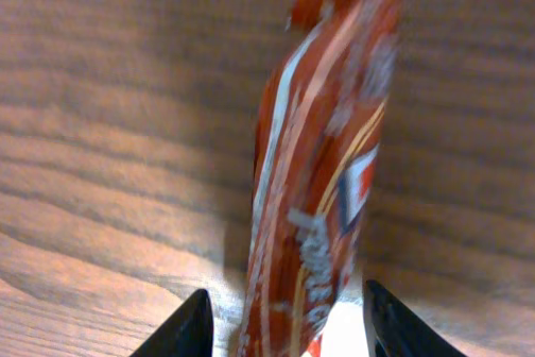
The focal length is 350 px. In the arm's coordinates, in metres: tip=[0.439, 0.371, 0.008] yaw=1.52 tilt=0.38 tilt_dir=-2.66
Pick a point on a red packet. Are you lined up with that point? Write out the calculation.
Red packet: pixel (321, 112)
Spot straight below the gripper: (278, 316)
Error right in the picture ≈ 0.013 m
Error up in the picture ≈ 0.052 m
Picture right, in the arm's axes = (cos(yaw), sin(yaw)) = (cos(1.52), sin(1.52)) = (0.051, 0.999)
Picture up, in the arm's axes = (-sin(yaw), cos(yaw)) = (-0.999, 0.051)
Move = error right · picture right + error up · picture up = 0.013 · (0.051, 0.999) + 0.052 · (-0.999, 0.051) = (-0.051, 0.016) m
Target = tip + move = (0.439, 0.371) + (-0.051, 0.016) = (0.388, 0.387) m
Distance to move = √((-0.051)² + 0.016²) = 0.053 m
Lined up (within 0.02 m)? 0.053 ≥ 0.02, so no
